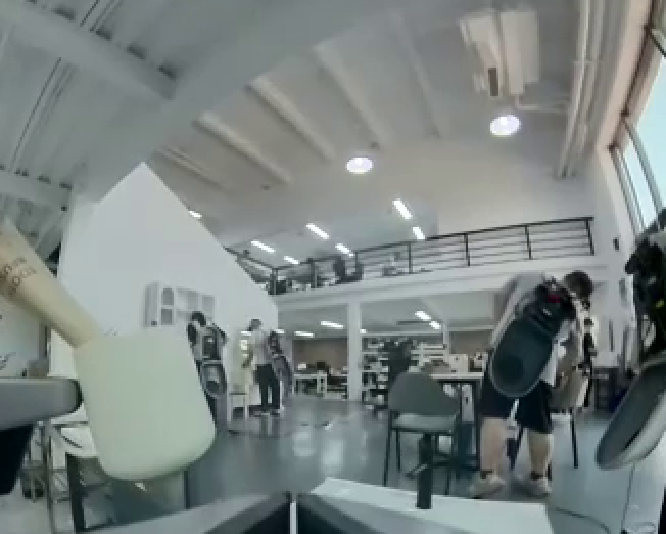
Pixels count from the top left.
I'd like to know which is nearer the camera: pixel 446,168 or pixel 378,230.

pixel 446,168

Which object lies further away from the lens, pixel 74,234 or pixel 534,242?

pixel 534,242

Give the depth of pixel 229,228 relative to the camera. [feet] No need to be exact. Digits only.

32

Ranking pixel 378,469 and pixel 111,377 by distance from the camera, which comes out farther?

pixel 378,469

